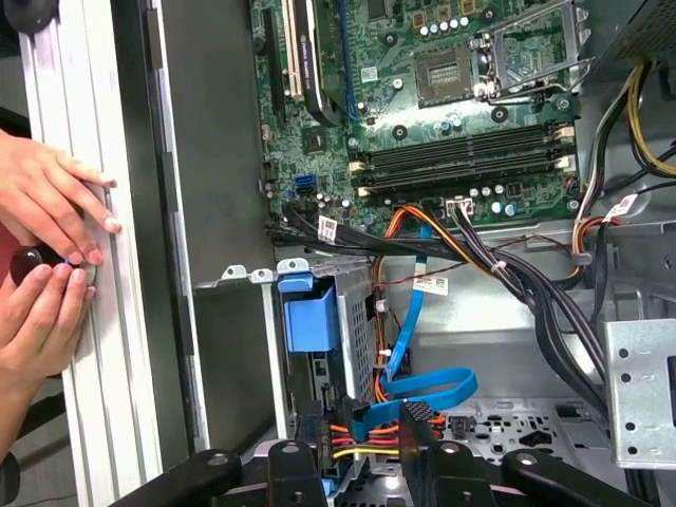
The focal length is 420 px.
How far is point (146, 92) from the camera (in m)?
0.217
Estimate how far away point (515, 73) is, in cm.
30.8
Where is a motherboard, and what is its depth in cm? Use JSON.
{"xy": [395, 105], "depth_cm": 33.6}
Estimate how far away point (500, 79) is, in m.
0.307
